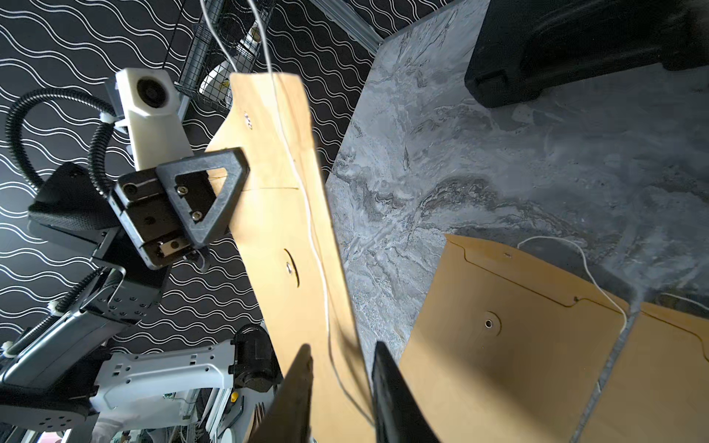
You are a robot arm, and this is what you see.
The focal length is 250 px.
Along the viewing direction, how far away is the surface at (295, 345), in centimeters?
18.7 centimetres

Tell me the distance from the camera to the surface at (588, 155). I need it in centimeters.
24.4 centimetres

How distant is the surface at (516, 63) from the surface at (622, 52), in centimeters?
8.0 centimetres

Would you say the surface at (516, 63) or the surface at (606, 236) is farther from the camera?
The surface at (516, 63)

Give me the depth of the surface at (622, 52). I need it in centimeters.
21.8 centimetres

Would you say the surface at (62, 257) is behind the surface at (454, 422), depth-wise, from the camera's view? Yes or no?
Yes

